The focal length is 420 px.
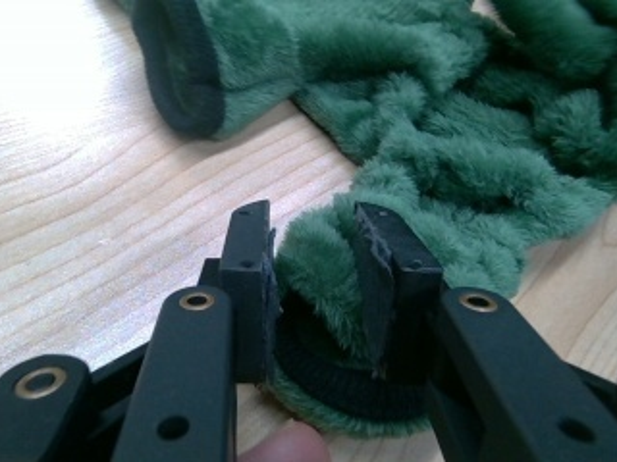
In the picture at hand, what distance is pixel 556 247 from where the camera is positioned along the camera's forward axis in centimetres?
15.9

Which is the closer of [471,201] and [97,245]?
[97,245]

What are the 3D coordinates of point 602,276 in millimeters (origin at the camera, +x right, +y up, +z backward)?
(104, -16, -158)

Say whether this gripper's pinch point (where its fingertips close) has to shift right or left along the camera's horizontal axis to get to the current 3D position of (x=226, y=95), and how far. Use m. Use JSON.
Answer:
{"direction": "left", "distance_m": 0.024}

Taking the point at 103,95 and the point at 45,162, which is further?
the point at 103,95

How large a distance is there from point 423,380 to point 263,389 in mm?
33

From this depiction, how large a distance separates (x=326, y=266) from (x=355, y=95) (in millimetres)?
89

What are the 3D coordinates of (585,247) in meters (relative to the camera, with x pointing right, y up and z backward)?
(0.102, -0.006, -0.164)

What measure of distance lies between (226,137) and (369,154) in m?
0.050

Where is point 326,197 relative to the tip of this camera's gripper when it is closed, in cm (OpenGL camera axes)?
(0.7, 1.9, -2.9)

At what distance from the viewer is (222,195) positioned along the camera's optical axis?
0.428ft

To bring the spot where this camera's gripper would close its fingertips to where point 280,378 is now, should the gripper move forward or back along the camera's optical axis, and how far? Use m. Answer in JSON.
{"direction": "back", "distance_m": 0.024}

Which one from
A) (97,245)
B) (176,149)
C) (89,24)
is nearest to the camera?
(97,245)

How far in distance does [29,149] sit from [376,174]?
105 millimetres

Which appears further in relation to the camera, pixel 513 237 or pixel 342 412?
pixel 513 237

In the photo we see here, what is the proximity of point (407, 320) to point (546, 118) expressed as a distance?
4.66 inches

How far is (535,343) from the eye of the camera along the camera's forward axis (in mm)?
63

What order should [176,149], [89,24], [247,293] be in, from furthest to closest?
[89,24], [176,149], [247,293]

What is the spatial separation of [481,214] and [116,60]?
140mm

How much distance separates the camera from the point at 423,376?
0.270 ft

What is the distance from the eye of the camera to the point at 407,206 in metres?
0.118

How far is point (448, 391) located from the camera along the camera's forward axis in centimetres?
7.2

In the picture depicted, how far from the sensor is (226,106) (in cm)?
12.7

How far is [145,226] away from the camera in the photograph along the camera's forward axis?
0.382 feet

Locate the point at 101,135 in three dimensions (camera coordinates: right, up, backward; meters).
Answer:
(-0.067, 0.031, -0.130)

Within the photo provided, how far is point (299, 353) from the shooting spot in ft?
0.308

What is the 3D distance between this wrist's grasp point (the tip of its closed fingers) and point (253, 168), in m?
0.042
